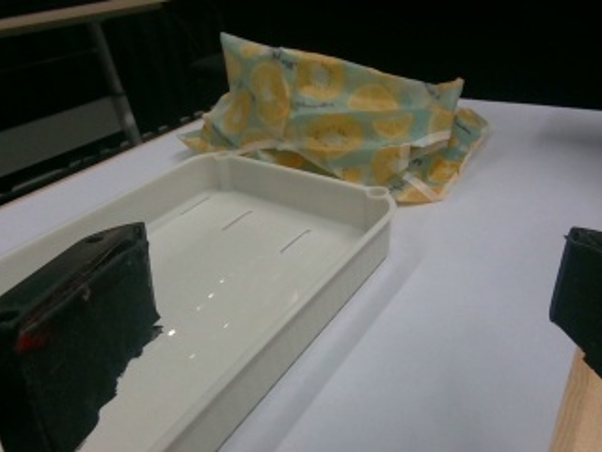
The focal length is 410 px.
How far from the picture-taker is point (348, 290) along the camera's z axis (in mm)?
254

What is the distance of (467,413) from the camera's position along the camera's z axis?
18.9cm

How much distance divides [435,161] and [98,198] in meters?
0.34

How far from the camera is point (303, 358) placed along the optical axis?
22.7 centimetres

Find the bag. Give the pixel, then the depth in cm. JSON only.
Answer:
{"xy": [339, 113], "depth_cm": 33.3}

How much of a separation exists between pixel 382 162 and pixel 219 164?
15.2 centimetres

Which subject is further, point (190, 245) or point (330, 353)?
point (190, 245)

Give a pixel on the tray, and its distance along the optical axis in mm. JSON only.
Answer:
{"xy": [330, 185], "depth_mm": 316}

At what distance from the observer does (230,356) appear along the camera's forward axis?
0.23 metres

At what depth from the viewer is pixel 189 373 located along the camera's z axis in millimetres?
227

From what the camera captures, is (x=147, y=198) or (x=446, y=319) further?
(x=147, y=198)

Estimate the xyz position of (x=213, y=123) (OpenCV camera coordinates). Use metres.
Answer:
(-0.088, -0.103, 0.413)

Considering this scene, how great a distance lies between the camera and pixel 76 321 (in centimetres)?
6.7

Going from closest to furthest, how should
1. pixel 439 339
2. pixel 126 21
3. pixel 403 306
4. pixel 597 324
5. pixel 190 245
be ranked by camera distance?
pixel 597 324
pixel 439 339
pixel 403 306
pixel 190 245
pixel 126 21

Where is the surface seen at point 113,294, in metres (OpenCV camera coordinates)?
(-0.035, 0.013, 0.077)

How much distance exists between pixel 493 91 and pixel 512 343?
0.63 metres

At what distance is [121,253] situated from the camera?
80 millimetres

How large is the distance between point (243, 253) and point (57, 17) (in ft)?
3.60

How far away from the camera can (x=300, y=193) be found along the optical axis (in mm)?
339
